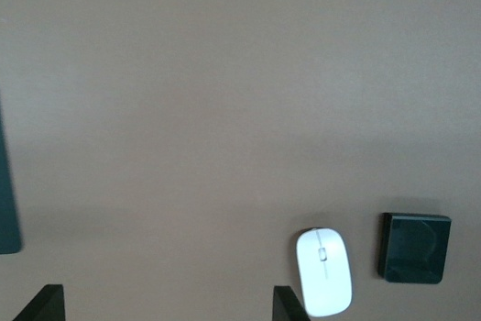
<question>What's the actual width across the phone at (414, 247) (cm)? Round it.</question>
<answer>Approximately 8 cm.</answer>
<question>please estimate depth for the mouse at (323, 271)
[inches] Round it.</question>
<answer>Approximately 16 in.</answer>
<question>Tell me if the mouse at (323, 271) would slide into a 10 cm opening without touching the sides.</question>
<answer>Yes.</answer>
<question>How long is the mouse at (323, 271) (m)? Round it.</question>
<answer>Approximately 0.11 m.</answer>
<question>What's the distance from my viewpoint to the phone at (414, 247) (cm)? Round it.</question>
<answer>Approximately 41 cm.</answer>
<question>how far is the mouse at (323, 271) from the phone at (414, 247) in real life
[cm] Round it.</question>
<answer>Approximately 11 cm.</answer>
